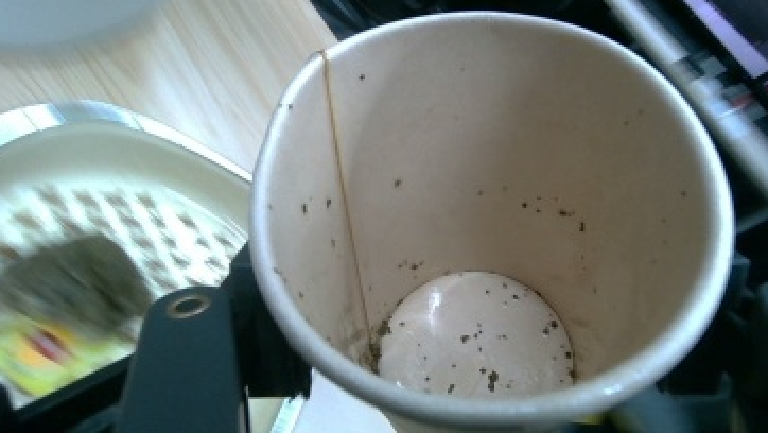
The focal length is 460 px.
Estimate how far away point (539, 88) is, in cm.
10.1
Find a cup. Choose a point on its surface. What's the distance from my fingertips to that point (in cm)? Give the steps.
Where the fingertips would meet: pixel (459, 205), depth ≈ 11.2 cm
Cup: pixel (491, 172), depth ≈ 13.2 cm
Forward = object depth - fingertip depth = 13.2 - 11.2 = 2.0 cm
Right of the fingertips ≈ 1.0 cm
Down from the fingertips ≈ -0.8 cm
Distance = √(forward² + right² + down²) = √(2.0² + 1.0² + (-0.8)²) = 2.4 cm
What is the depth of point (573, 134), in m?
0.102
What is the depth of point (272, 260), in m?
0.067
